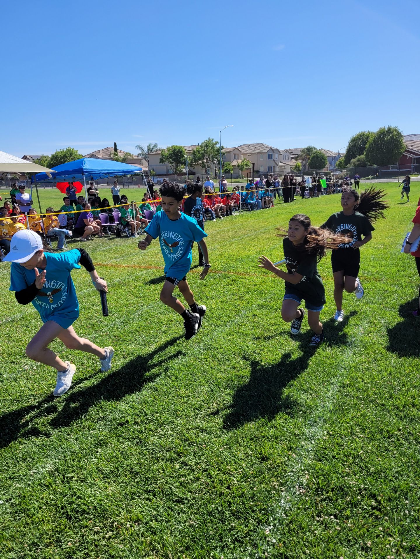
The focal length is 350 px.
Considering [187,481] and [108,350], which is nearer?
[187,481]

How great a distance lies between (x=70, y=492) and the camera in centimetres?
262

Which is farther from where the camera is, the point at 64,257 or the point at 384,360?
the point at 384,360

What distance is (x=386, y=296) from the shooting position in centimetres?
610

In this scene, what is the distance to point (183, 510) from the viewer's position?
2.44 m

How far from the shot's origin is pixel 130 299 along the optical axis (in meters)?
6.57

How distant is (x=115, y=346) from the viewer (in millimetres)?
4750

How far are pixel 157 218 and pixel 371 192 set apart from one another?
11.2 feet

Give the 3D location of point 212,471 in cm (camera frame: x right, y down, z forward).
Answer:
(2, 147, 271)

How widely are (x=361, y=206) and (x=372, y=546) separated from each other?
469 centimetres

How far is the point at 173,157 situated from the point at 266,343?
7781 centimetres

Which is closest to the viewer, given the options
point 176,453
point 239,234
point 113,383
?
point 176,453

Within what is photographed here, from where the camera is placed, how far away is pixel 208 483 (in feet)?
8.63

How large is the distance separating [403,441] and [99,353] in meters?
3.03

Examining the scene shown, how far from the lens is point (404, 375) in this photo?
3781 millimetres

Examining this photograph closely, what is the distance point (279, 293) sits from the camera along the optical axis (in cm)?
646

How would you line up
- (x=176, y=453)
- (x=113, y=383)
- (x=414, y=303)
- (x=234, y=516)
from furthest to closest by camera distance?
(x=414, y=303) > (x=113, y=383) > (x=176, y=453) > (x=234, y=516)

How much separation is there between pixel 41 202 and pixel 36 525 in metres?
35.7

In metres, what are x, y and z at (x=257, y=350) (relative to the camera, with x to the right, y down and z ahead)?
(0.59, 0.89, 4.44)

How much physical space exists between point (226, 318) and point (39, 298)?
9.28ft

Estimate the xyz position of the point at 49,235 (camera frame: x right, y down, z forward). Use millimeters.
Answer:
(-5357, -1481, 11797)

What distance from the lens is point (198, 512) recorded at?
242 cm

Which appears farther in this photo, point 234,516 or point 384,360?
point 384,360
